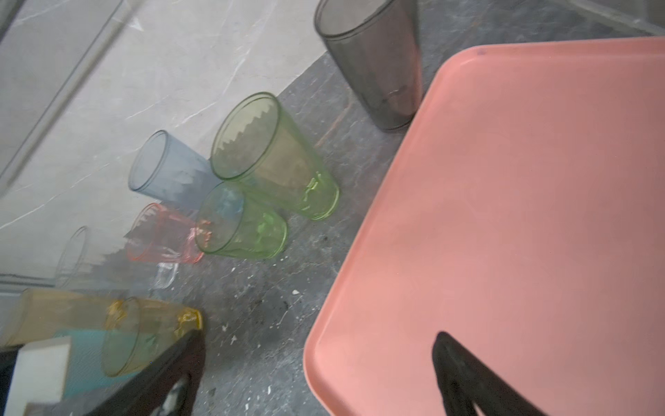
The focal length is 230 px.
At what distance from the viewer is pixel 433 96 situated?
27.3 centimetres

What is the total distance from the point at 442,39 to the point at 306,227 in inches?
11.36

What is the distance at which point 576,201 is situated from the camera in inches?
7.22

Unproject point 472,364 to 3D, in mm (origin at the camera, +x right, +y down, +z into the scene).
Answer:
(48, 45, 72)

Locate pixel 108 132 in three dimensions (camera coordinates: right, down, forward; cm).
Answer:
(-38.5, -13.1, 42.8)

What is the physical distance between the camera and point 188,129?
0.471 meters

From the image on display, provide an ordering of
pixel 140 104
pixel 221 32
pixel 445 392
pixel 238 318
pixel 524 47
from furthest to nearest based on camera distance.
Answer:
pixel 140 104
pixel 221 32
pixel 238 318
pixel 524 47
pixel 445 392

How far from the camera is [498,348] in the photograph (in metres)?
0.178

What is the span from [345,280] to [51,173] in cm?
59.8

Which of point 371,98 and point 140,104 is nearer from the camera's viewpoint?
point 371,98

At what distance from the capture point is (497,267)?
195 millimetres

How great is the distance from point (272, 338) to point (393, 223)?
0.192 m

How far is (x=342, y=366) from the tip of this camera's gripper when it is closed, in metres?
0.170

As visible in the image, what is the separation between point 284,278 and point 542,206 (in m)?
0.268

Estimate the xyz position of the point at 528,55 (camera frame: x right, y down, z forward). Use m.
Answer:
(0.215, -0.145, 0.237)

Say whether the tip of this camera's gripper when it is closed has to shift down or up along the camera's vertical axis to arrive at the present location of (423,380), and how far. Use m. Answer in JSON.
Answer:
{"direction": "down", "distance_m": 0.085}

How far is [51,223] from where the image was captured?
537 mm

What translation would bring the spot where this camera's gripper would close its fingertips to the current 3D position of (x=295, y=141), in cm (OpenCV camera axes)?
(-1.9, -10.5, 11.2)

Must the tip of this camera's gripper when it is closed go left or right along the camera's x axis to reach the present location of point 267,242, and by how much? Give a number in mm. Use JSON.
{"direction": "left", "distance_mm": 61}

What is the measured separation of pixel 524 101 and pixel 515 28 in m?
0.093

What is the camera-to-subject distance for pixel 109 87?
0.379 metres

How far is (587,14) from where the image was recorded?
225 millimetres

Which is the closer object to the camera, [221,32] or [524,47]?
[524,47]

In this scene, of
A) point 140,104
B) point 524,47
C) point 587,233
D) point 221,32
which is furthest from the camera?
point 140,104

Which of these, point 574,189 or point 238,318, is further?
point 238,318

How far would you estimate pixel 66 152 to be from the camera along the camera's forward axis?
432 mm

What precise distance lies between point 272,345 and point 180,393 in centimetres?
22.0
